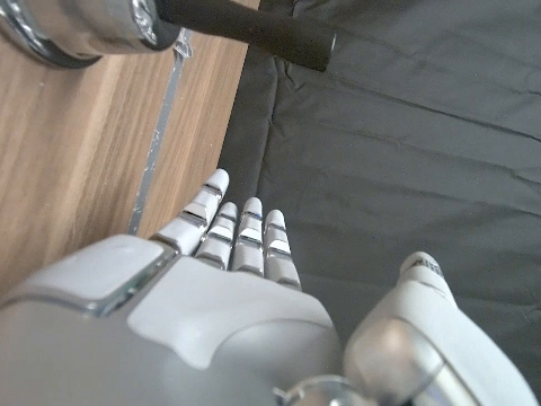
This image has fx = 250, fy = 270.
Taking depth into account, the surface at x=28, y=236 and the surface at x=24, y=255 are 0.4 inches apart.
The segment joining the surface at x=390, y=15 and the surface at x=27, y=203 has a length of 27.6 inches.
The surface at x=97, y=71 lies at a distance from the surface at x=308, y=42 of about 5.0 inches.
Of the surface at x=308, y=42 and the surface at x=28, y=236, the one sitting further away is the surface at x=28, y=236.
